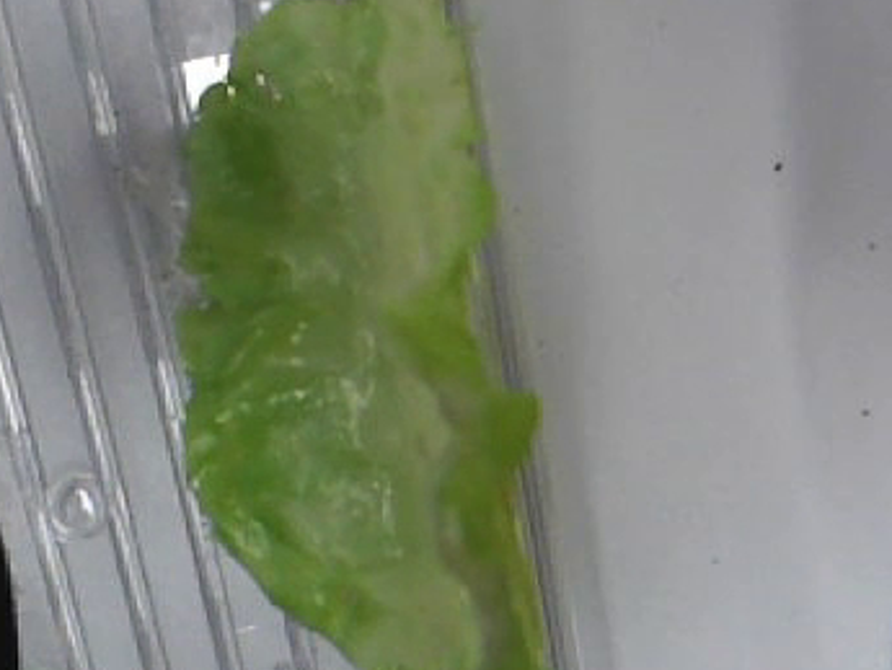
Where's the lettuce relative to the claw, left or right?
Left.
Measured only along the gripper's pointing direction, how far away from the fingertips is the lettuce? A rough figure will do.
About 0.05 m.
